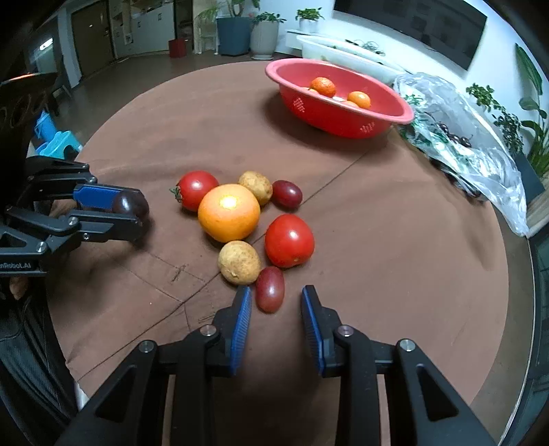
1. In a per-half count of items, which half's total, left or right, does the green stem at column 178, row 195 add to?
1) left 2) right
1) left
2. When the green stem at column 178, row 195 and the red tomato at column 289, row 241 are slid together sideways, which edge of the green stem at column 178, row 195 makes contact, left or right?
1) right 2) left
1) right
